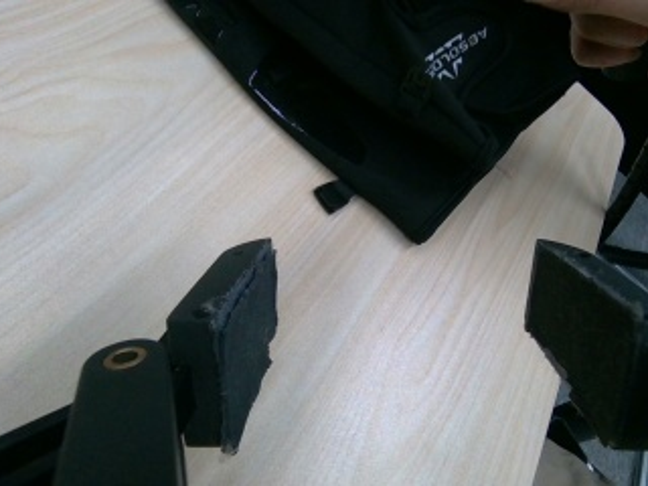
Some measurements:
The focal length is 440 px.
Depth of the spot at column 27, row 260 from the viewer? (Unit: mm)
152 mm

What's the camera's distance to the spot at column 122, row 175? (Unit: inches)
6.9 in

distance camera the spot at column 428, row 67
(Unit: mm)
197 mm

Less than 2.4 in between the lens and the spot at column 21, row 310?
no

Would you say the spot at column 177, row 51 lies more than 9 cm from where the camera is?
yes

